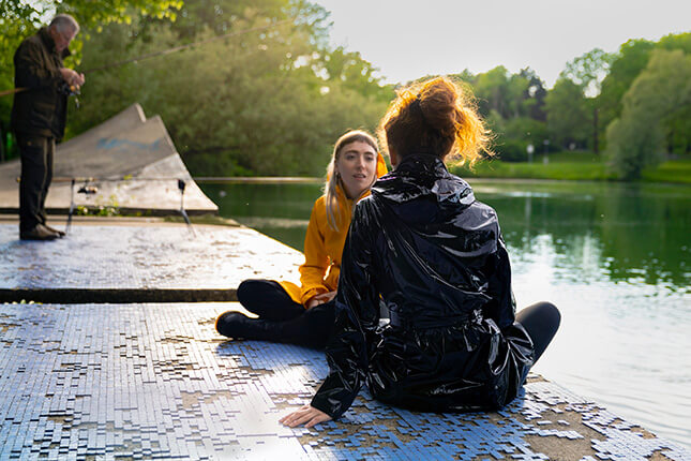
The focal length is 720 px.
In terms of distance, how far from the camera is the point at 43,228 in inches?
228

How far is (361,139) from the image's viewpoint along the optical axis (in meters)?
2.97

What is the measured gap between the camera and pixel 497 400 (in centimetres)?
200

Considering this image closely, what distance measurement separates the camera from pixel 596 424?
1.96 meters

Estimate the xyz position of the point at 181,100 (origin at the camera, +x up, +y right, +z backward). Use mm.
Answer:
(4229, -5325, -23531)

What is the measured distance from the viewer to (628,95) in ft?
117

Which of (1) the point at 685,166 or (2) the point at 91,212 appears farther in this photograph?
(1) the point at 685,166

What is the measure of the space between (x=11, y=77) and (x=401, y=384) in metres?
17.2

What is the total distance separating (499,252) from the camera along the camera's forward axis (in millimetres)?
1904

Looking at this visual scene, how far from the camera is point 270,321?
2.85 m

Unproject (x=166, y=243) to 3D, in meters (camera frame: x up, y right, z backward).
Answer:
(-0.11, -1.46, -5.90)

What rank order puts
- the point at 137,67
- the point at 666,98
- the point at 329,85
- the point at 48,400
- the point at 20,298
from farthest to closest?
1. the point at 666,98
2. the point at 329,85
3. the point at 137,67
4. the point at 20,298
5. the point at 48,400

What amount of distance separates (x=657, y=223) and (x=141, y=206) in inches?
347

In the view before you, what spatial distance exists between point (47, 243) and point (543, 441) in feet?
15.4

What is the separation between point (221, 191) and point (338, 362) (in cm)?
2043

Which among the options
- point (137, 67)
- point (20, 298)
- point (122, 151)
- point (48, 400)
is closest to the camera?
point (48, 400)

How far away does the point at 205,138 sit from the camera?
79.4 feet

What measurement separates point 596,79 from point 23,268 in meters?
43.3

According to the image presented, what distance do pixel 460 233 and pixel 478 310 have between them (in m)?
0.22

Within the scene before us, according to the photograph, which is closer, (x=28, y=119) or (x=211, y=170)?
(x=28, y=119)

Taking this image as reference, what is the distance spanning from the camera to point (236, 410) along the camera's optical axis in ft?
6.54

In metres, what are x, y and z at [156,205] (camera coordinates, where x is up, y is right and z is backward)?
(0.32, -2.43, -9.32)

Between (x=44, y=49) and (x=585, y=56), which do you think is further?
(x=585, y=56)
